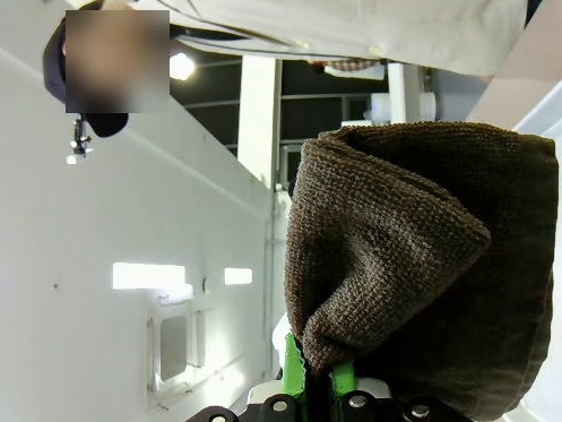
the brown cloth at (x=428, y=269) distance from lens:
0.10 m
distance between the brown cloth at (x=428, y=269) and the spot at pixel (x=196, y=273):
3.54 m
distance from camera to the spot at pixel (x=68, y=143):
2.19 m
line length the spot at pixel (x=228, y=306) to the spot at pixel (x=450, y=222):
4.10 m
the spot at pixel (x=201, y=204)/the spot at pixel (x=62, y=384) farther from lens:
the spot at pixel (x=201, y=204)
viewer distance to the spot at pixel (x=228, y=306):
4.05 m
